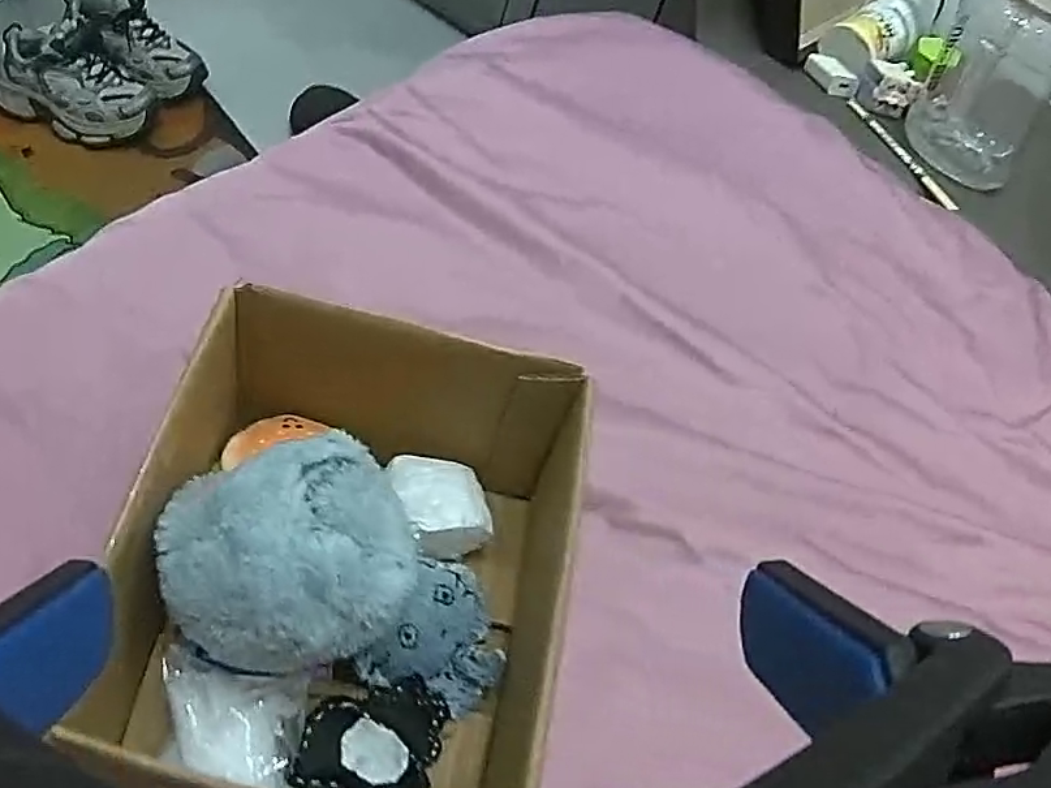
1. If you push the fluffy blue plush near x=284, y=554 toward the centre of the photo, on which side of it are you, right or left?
Left.
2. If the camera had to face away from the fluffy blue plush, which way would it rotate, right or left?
Right.
